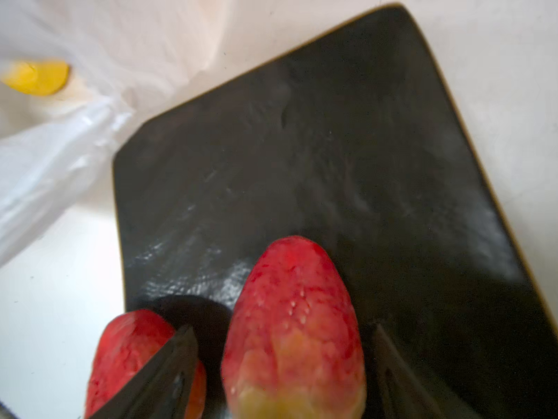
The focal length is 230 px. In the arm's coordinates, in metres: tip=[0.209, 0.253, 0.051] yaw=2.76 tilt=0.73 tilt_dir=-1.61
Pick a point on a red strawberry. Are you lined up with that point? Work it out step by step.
Red strawberry: at (290, 318)
Spot straight below the gripper: (281, 338)
Offset right in the image ≈ 0.006 m
Offset up in the image ≈ 0.010 m
Image right, in the arm's axes = (cos(yaw), sin(yaw)) = (cos(2.76), sin(2.76)) = (-0.928, 0.372)
Image up, in the arm's axes = (-sin(yaw), cos(yaw)) = (-0.372, -0.928)
Move = offset right * image right + offset up * image up = 0.006 * (-0.928, 0.372) + 0.010 * (-0.372, -0.928) = (-0.009, -0.007) m
Target = tip + move = (0.209, 0.253) + (-0.009, -0.007) = (0.200, 0.246) m
Distance to move = sqrt((-0.009)^2 + (-0.007)^2) = 0.011 m
Lined up (within 0.02 m)? 0.011 < 0.02, so yes
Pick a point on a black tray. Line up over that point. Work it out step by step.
Black tray: at (340, 145)
Spot straight below the gripper: (281, 338)
Offset right in the image ≈ 0.027 m
Offset up in the image ≈ 0.084 m
Image right, in the arm's axes = (cos(yaw), sin(yaw)) = (cos(2.76), sin(2.76)) = (-0.928, 0.372)
Image up, in the arm's axes = (-sin(yaw), cos(yaw)) = (-0.372, -0.928)
Move = offset right * image right + offset up * image up = 0.027 * (-0.928, 0.372) + 0.084 * (-0.372, -0.928) = (-0.056, -0.068) m
Target = tip + move = (0.209, 0.253) + (-0.056, -0.068) = (0.153, 0.185) m
Distance to move = sqrt((-0.056)^2 + (-0.068)^2) = 0.088 m
Lined up before the move (within 0.02 m)? 0.088 >= 0.02, so no
